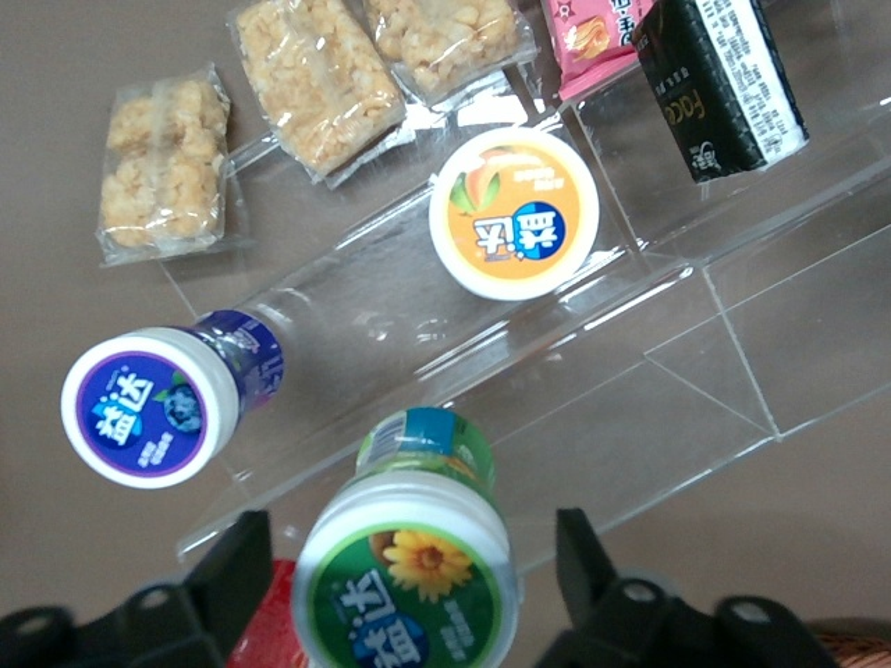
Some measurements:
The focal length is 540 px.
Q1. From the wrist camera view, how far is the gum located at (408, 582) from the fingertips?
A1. 3.3 centimeters.

